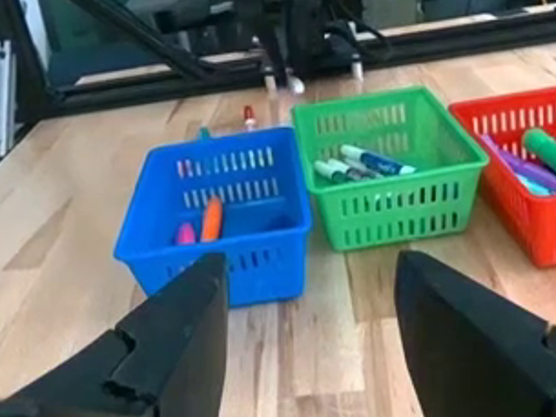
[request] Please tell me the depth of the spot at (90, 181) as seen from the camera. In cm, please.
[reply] 56.7 centimetres
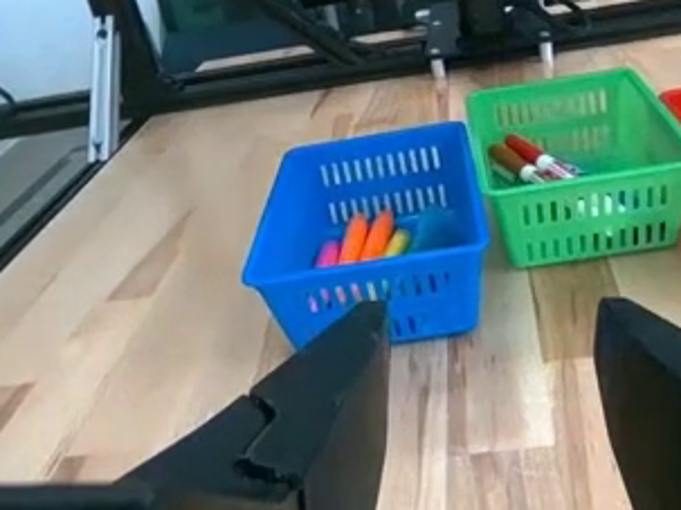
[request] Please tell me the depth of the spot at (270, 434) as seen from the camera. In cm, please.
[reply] 6.9 centimetres
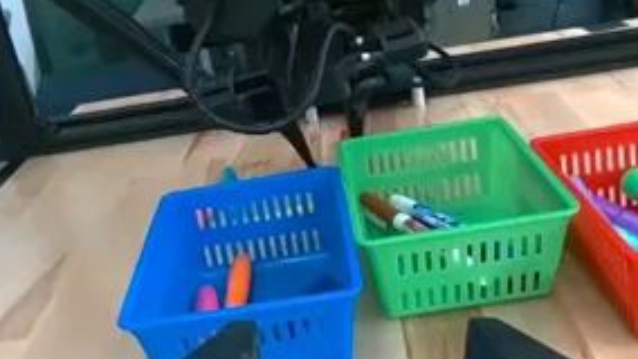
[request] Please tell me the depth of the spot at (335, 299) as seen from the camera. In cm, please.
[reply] 31.9 centimetres
